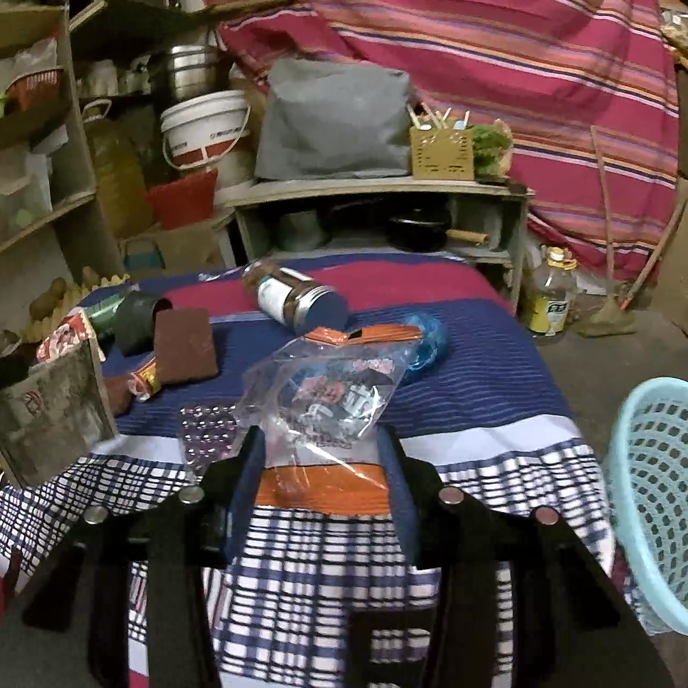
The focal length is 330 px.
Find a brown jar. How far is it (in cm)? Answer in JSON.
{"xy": [304, 304], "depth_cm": 30.9}
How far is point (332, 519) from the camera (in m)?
0.188
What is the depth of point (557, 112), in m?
0.717
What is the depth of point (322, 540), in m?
0.177
